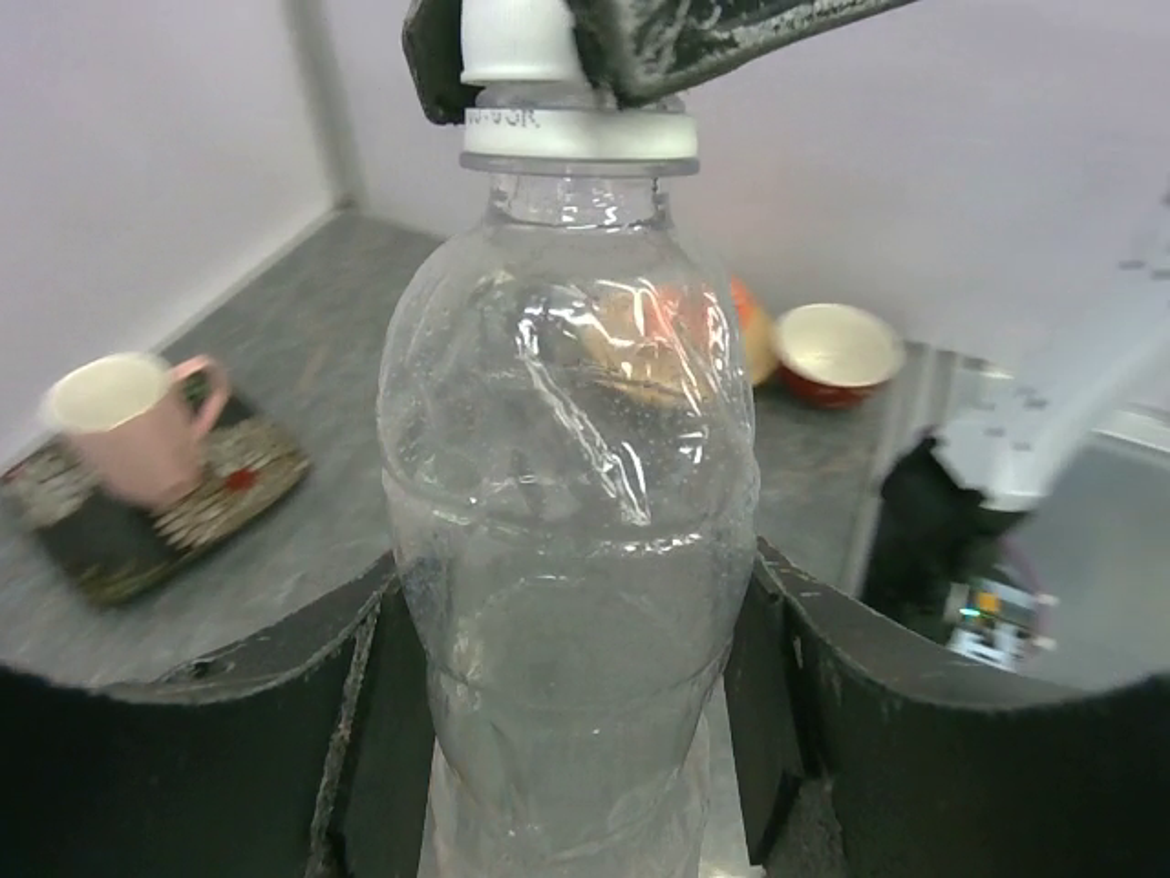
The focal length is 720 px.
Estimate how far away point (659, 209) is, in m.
0.094
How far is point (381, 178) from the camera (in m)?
0.923
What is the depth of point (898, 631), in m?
0.088
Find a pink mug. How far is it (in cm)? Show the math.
Location: (119, 406)
Opposite edges: (106, 485), (152, 356)
Span in the image = √((152 - 106)² + (485 - 356)²) = 137 px
True span ≈ 10.8 cm
Depth = focal length · true span / span in the image = 720 · 10.8 / 137 = 56.8 cm
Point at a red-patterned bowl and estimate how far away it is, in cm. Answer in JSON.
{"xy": [838, 352], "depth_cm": 71.8}
